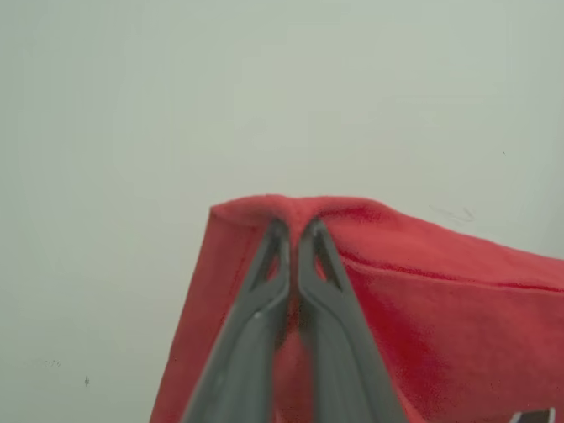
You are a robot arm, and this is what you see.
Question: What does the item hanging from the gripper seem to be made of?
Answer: Soft fabric

Question: Now find how far the spot at 6,28 is from the spot at 1,107. (in m)
Answer: 0.063

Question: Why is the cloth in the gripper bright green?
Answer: The cloth is actually red, not green.

Question: How far back from the spot at 1,107 is the spot at 205,139 along the optical axis (m)?
Answer: 0.069

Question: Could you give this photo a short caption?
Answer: Gripper holding up red cloth

Question: Looking at this photo, what's the depth of the spot at 309,37 (m)?
Answer: 0.415

